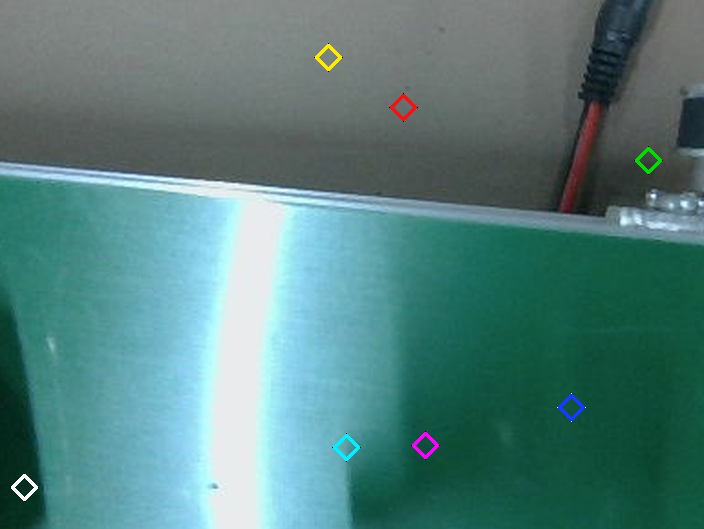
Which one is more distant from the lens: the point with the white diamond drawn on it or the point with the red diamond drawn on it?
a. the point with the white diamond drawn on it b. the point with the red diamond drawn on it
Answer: b
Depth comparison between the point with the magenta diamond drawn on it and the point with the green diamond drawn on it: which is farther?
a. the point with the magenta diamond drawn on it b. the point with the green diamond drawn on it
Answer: b
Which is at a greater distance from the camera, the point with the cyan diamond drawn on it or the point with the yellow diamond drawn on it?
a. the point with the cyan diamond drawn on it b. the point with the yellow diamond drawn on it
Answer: b
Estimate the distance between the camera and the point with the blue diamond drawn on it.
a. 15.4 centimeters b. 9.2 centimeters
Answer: a
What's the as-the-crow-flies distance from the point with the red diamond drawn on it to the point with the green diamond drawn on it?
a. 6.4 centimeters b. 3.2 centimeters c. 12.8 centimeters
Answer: a
